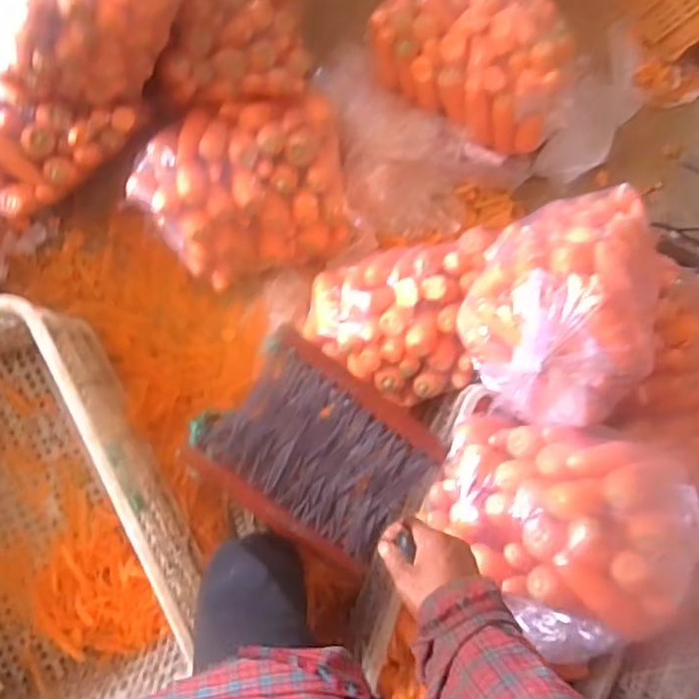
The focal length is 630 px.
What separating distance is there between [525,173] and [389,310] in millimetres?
466

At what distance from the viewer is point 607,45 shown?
4.407ft

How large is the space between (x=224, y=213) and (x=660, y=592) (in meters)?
0.801

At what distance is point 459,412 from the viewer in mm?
1010

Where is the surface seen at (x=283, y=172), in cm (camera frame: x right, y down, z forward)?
(-11.2, -30.0, 105.2)

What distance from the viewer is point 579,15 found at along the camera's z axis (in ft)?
4.471

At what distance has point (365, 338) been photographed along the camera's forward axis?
3.456 ft

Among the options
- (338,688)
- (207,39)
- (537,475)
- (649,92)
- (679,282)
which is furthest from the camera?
(649,92)

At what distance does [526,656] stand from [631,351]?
52.6 centimetres

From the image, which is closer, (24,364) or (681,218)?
(24,364)

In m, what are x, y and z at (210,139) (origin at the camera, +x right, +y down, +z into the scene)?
(-0.229, -0.346, 1.012)

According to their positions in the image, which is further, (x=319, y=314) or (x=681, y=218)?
(x=681, y=218)

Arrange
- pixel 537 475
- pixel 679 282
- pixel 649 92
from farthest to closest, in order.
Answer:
1. pixel 649 92
2. pixel 679 282
3. pixel 537 475

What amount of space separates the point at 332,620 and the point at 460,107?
976 millimetres

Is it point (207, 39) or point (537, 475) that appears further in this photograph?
point (207, 39)

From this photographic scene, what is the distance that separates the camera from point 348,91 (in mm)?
1194

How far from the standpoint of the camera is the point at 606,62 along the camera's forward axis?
137.4 cm

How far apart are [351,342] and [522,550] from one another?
40.9 centimetres

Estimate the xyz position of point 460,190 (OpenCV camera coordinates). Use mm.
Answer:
(223, -321, 1268)

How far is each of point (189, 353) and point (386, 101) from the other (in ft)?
1.947

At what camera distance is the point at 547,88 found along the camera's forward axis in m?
1.123

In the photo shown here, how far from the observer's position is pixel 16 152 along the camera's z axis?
0.924m

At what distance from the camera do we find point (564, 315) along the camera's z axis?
2.822ft
